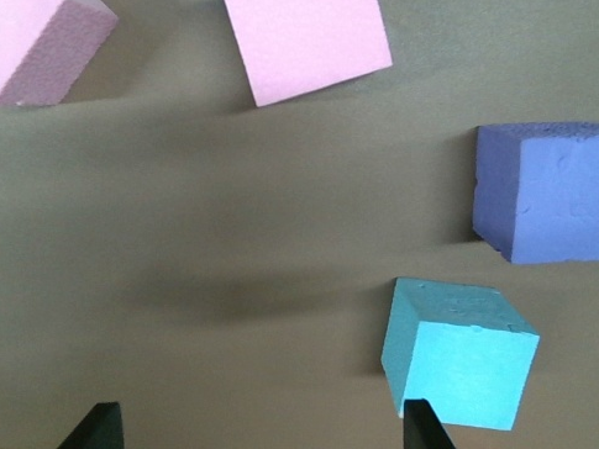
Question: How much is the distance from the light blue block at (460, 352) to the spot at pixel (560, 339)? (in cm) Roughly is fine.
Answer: approx. 10 centimeters

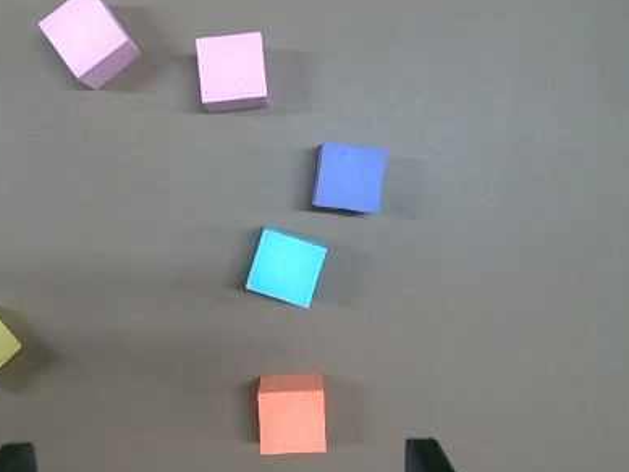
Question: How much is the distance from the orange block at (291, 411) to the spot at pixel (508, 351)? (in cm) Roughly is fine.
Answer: approx. 23 centimeters

